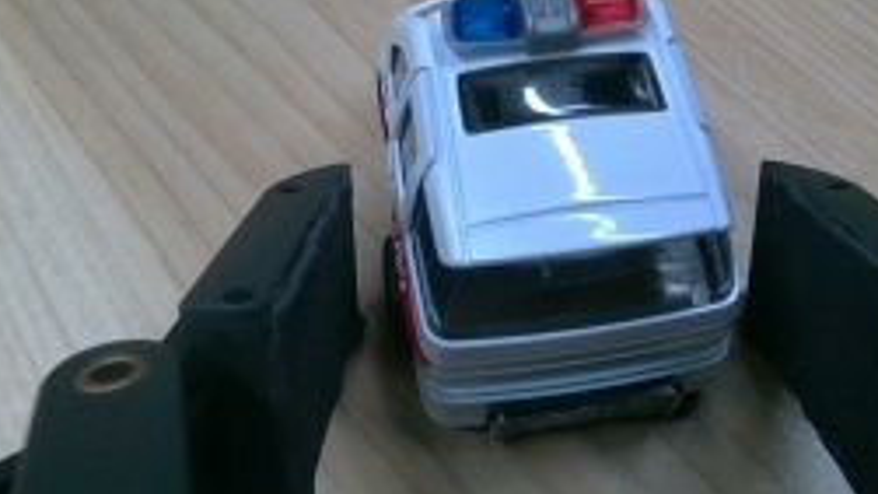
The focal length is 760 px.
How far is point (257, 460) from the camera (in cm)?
6.4
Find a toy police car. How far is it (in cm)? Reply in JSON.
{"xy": [564, 285], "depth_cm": 8.5}
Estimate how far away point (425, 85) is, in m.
0.09
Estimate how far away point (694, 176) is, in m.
0.08
